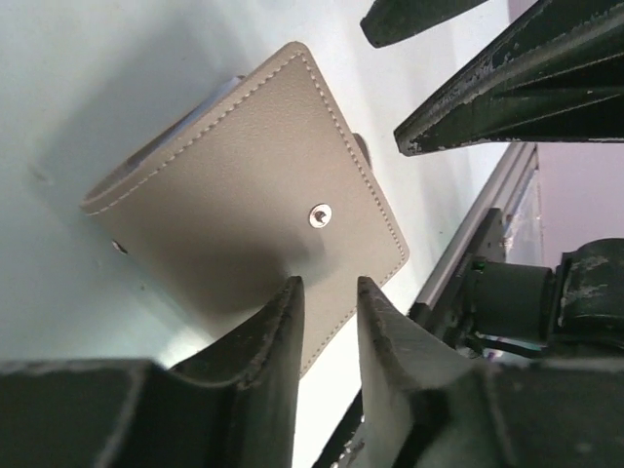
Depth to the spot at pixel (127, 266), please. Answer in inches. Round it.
~5 in
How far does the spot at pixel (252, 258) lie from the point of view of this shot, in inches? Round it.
~5 in
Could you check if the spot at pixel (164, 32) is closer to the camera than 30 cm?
yes
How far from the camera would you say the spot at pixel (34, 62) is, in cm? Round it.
~11 cm
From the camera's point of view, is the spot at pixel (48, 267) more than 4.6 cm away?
yes
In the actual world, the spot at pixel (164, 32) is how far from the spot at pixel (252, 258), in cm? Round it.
~8 cm
